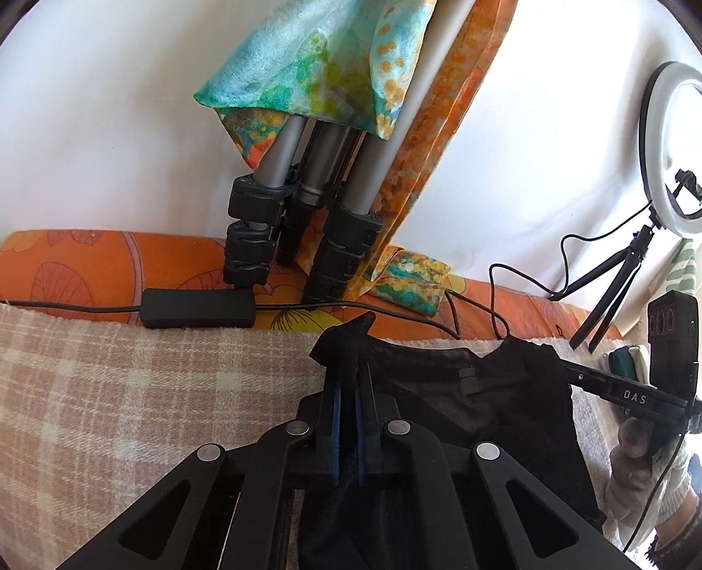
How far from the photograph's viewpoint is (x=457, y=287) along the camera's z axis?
0.879 feet

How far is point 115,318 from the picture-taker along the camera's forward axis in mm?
120

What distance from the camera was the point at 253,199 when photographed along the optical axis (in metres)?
0.122

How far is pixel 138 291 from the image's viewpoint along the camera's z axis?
14.0cm

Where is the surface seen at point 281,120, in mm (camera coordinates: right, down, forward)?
(-28, -66, 99)

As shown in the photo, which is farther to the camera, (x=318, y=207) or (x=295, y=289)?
(x=295, y=289)

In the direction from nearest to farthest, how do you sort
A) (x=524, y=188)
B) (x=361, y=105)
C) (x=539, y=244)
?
(x=361, y=105)
(x=524, y=188)
(x=539, y=244)

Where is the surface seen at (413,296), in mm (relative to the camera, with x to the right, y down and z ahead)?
(47, 8, 213)

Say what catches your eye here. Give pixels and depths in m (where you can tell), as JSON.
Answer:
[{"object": "black power adapter", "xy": [199, 310], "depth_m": 0.140}, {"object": "ring light", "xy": [684, 147]}, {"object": "beige plaid blanket", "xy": [120, 398], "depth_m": 0.094}, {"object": "folded tripod", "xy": [342, 240], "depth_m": 0.146}, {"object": "small black garment", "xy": [483, 407], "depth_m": 0.166}]

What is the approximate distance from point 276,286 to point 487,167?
0.183 m

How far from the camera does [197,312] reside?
139 millimetres

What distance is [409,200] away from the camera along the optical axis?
0.150 metres

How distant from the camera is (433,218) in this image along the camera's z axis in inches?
8.92

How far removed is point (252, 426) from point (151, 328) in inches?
2.99

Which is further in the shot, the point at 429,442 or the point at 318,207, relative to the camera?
the point at 318,207

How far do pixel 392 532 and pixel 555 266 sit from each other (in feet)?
1.222

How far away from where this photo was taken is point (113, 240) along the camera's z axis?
159 millimetres

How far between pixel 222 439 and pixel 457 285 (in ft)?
0.798
